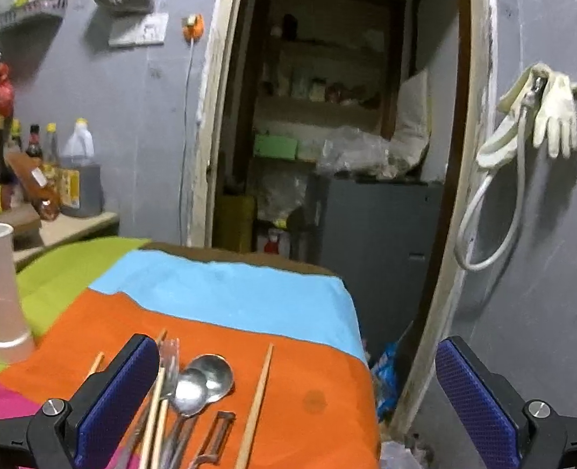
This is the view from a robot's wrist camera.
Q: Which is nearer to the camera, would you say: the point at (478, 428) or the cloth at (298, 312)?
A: point at (478, 428)
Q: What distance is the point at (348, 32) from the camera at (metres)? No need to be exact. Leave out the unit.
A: 1.83
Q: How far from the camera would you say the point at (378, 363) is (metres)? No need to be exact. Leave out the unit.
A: 1.24
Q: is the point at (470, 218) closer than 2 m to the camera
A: yes
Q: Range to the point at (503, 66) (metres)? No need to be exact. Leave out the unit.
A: 0.69
